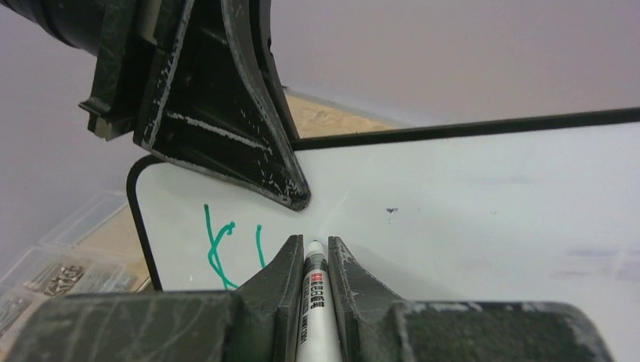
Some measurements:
> Is the spot at pixel (6, 51) nearer to the camera than the spot at pixel (612, 22), or the other way round?
the spot at pixel (612, 22)
> Estimate how far the spot at pixel (434, 26) lies from the spot at pixel (282, 293) in the physical scene. (Unit: inches)
19.6 inches
> Which of the spot at pixel (282, 293) and the spot at pixel (601, 257) is the camera farther from?
the spot at pixel (601, 257)
> Which sits in front relative to the camera, the spot at pixel (434, 26) or the spot at pixel (403, 122)?
the spot at pixel (434, 26)
> Estimate the distance that separates the spot at pixel (6, 51) and the spot at pixel (403, 122). (Unit: inches)
24.0 inches
